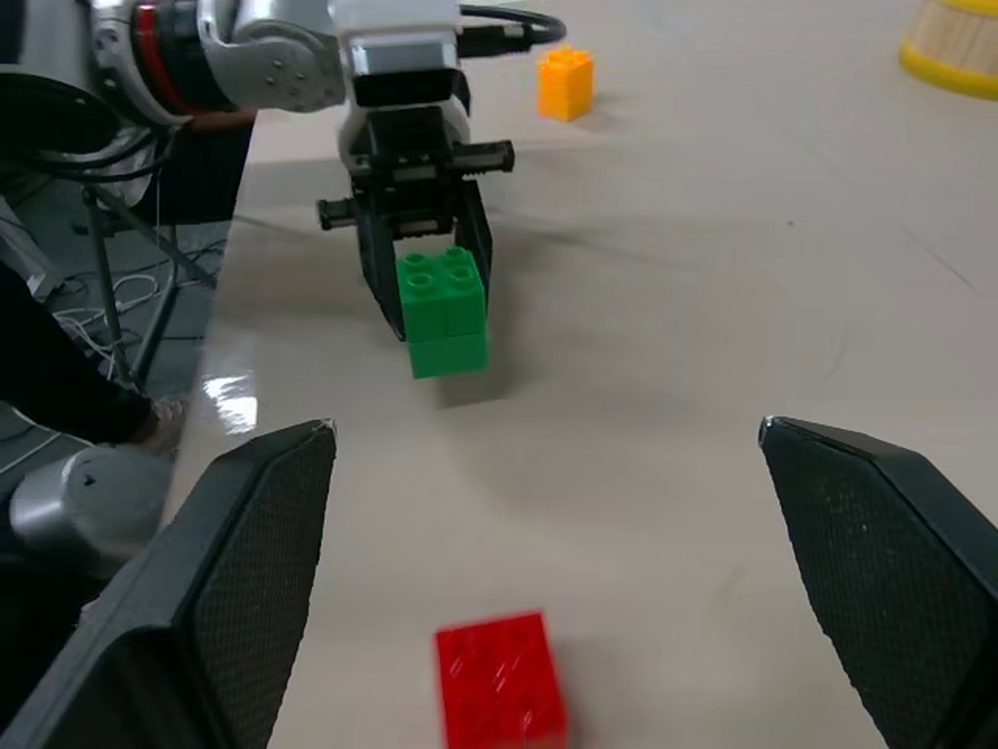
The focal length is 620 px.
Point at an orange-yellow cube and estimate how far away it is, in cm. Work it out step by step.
Position in the image: (563, 85)
Endpoints: (566, 44), (566, 120)
Size in the image = 120 - 44 = 76 px
True size ≈ 5.5 cm
Distance from the camera = focal length × true size / size in the image = 620 × 5.5 / 76 = 44.9 cm
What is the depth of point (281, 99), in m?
0.319
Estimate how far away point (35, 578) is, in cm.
31.4
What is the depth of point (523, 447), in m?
0.244
